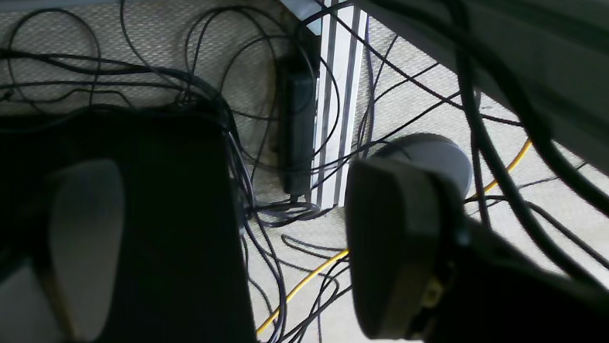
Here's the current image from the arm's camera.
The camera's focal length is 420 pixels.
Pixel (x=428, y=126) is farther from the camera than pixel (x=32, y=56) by 19.0 cm.
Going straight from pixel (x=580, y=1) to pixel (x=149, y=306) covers 31.5 cm.
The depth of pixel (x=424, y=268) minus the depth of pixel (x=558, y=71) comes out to -13.2 cm.
